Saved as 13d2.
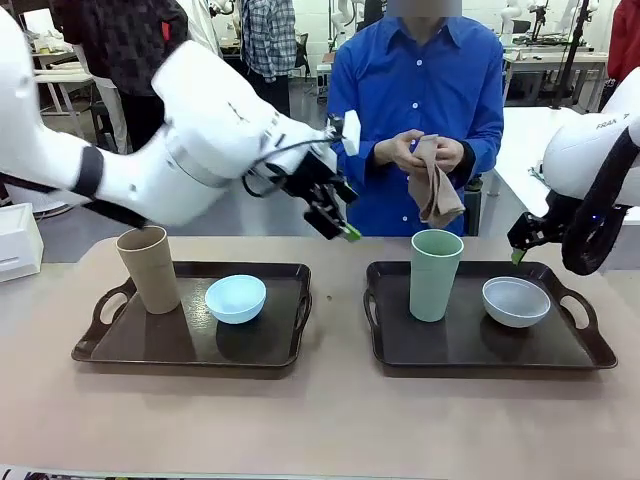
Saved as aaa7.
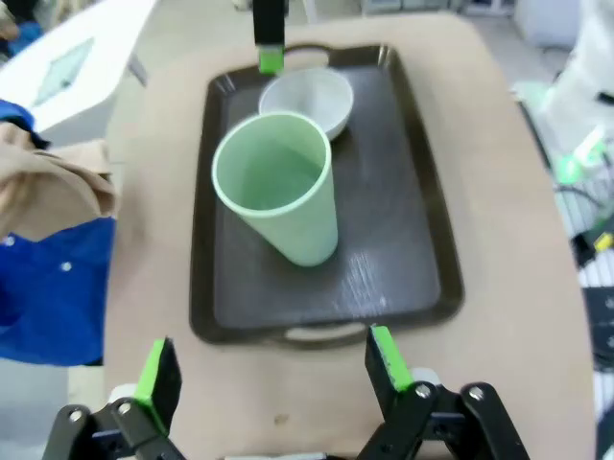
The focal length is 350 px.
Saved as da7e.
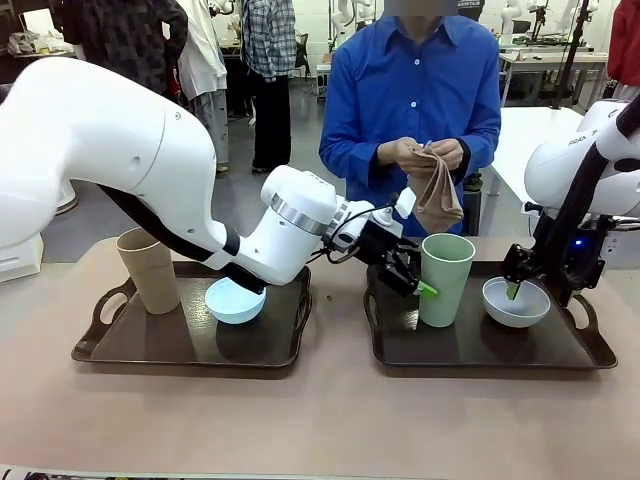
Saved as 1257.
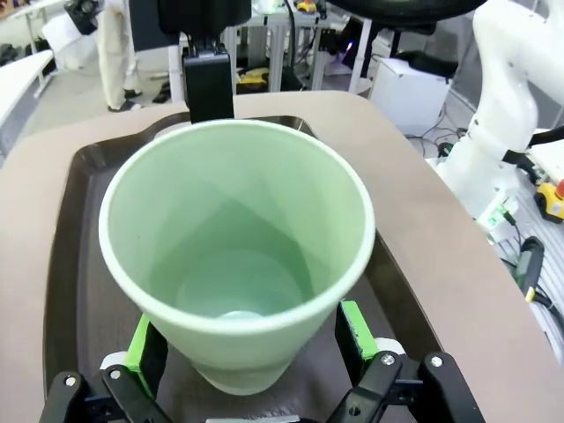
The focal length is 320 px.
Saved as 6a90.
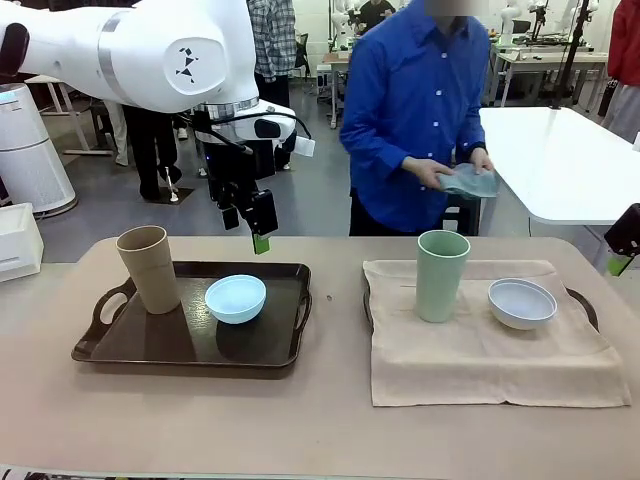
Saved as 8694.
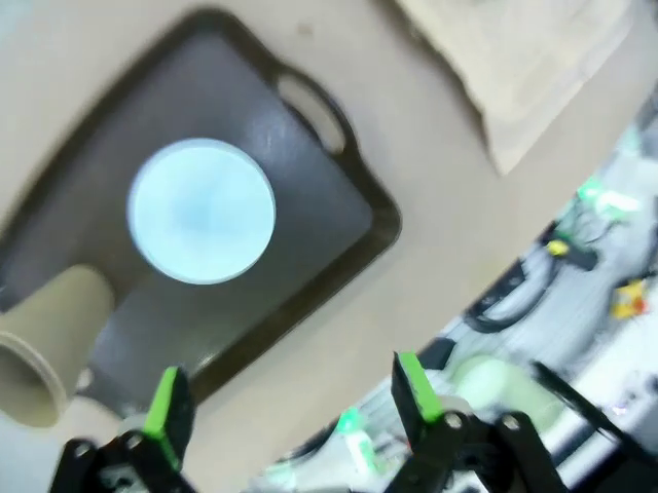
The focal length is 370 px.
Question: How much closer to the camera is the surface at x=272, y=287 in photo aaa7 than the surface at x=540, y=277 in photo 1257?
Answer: 3.3 in.

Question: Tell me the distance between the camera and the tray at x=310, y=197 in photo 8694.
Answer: ~13.8 in.

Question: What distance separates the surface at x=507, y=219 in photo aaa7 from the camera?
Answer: ~14.0 in.

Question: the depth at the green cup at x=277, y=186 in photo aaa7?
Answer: ~13.7 in.

